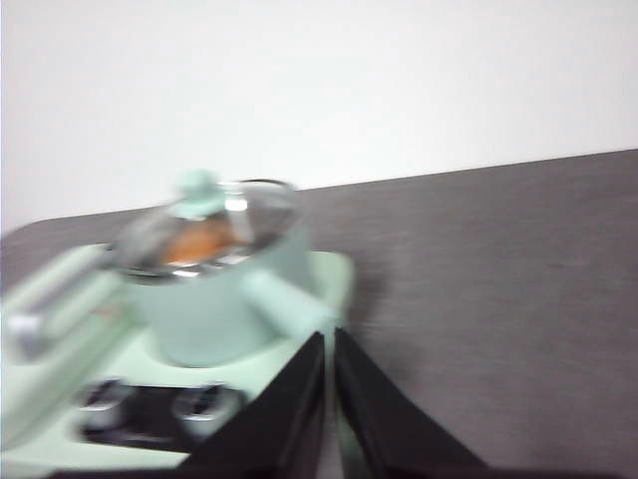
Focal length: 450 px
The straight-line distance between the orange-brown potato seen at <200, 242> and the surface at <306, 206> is 0.384 m.
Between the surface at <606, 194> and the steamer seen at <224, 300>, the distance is 0.489 m.
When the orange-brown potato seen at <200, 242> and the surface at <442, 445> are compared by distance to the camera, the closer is the surface at <442, 445>.
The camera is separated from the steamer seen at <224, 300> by 0.322 m.
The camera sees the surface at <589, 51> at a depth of 0.600 m.
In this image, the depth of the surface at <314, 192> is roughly 0.779 m.
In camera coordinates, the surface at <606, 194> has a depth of 0.556 m.
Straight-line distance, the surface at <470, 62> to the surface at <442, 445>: 0.665 m.
